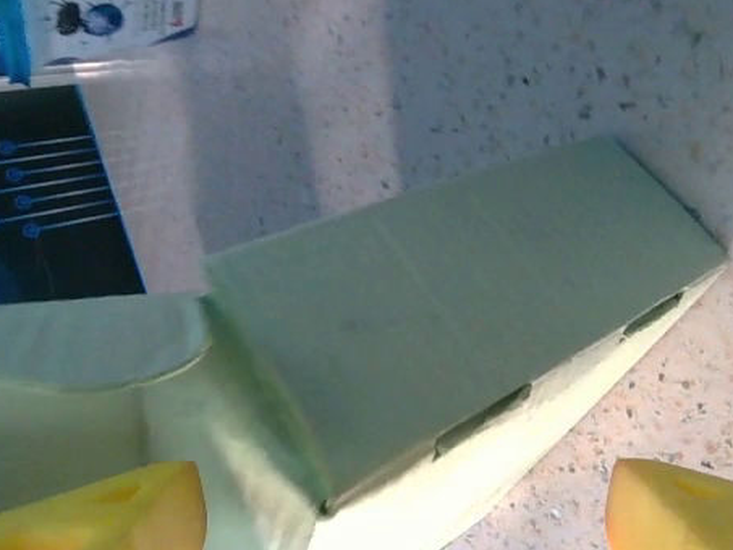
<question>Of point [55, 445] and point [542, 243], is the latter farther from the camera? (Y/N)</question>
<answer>Y</answer>
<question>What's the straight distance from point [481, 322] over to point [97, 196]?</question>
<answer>31.0 inches</answer>
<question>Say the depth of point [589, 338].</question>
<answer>4.2 inches</answer>
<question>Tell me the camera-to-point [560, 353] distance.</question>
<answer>4.1 inches</answer>
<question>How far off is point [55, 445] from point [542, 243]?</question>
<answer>3.4 inches</answer>
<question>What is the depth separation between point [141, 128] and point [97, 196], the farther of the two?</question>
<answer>10.1 inches</answer>
